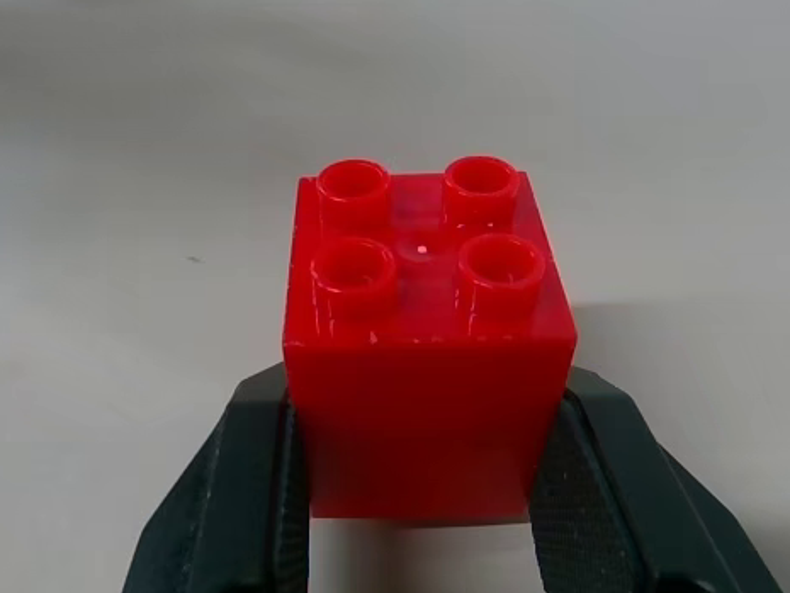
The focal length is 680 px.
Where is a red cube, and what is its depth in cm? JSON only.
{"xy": [430, 335], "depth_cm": 7.1}
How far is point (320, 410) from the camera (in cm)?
7.7
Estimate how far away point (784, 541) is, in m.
0.087
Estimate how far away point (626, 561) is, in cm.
6.0
